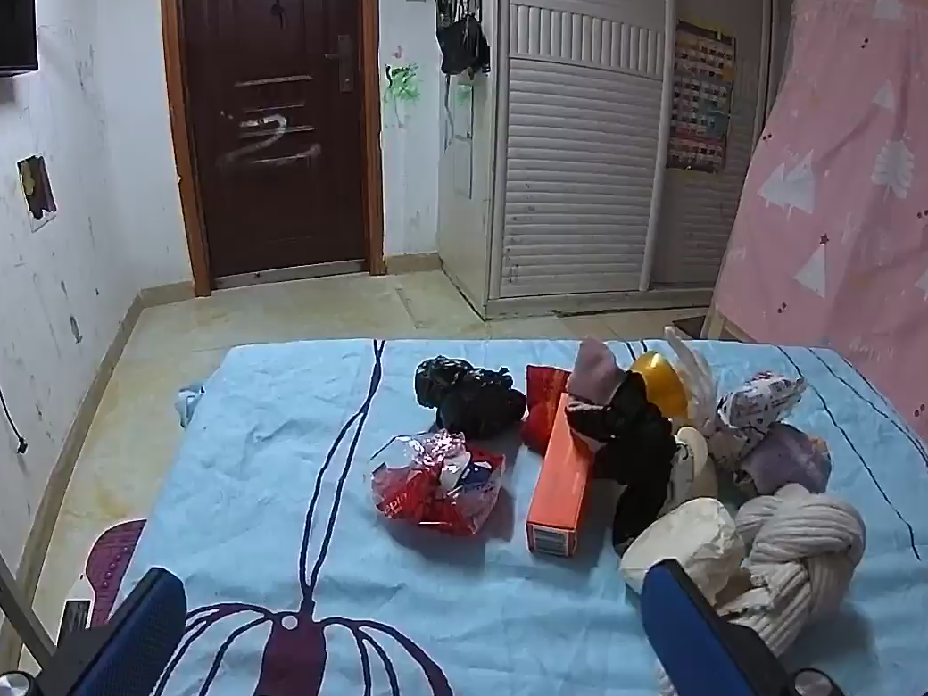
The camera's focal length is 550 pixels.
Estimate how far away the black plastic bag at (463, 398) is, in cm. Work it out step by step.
Actual size ~ 6.8 cm
Edges: (414, 389), (525, 411)
Apparent size = sqrt((525 - 414)**2 + (411 - 389)**2) = 113 px
Depth = focal length * actual size / apparent size = 550 * 6.8 / 113 = 33.1 cm
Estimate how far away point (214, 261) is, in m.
2.380
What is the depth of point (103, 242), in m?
1.854
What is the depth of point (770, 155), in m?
1.328
